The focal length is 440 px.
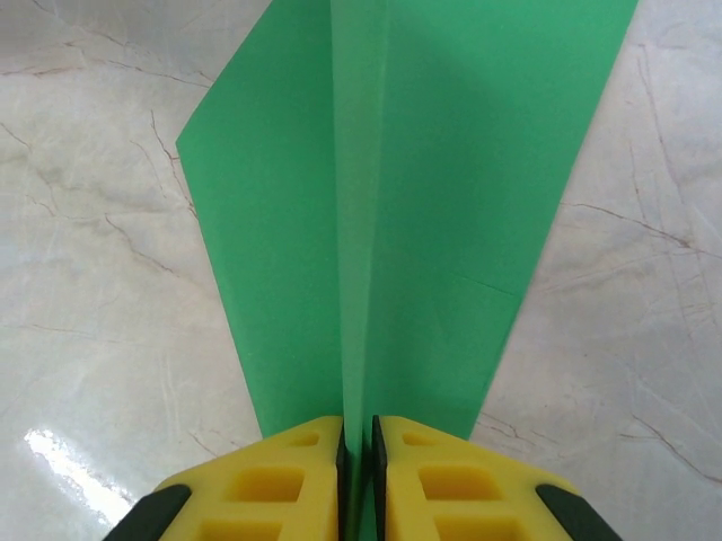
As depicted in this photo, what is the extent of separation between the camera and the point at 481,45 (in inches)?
4.69

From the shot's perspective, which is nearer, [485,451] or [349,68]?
[485,451]

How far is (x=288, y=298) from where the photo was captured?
10.5 cm

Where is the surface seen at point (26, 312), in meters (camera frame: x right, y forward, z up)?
(-0.079, 0.105, -0.010)

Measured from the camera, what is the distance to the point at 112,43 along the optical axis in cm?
12.5

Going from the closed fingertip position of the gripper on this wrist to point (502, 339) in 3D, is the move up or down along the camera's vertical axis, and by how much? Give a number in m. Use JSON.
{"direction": "up", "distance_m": 0.020}

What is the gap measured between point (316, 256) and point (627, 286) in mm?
75

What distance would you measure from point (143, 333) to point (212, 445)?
3.1 cm

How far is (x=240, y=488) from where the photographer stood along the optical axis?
7.0 centimetres

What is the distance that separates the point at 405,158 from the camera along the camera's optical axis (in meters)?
0.110

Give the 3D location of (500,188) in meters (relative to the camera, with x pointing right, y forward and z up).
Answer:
(0.036, 0.110, 0.021)

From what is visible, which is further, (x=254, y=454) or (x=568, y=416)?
(x=568, y=416)

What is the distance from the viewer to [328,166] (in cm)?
11.3

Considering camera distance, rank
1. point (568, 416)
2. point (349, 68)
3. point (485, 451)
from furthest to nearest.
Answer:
point (349, 68) > point (568, 416) > point (485, 451)

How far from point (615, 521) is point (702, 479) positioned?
0.021 metres

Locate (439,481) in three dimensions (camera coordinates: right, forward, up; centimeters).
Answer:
(1.4, 7.2, -3.4)

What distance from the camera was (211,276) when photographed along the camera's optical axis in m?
0.107

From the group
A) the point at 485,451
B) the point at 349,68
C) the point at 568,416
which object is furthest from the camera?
the point at 349,68

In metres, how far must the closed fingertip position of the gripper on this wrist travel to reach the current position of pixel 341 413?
0.008

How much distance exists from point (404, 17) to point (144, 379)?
114 mm

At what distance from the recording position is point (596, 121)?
0.382ft

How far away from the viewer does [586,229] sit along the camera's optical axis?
109mm

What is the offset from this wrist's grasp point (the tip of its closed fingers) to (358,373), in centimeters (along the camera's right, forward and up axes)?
(-0.1, 0.5, 1.3)

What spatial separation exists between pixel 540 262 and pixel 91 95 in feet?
0.416

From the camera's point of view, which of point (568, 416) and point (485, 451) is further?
point (568, 416)

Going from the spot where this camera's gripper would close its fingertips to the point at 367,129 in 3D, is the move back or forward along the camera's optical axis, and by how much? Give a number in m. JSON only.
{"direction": "forward", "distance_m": 0.020}

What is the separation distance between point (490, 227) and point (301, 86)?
0.063m
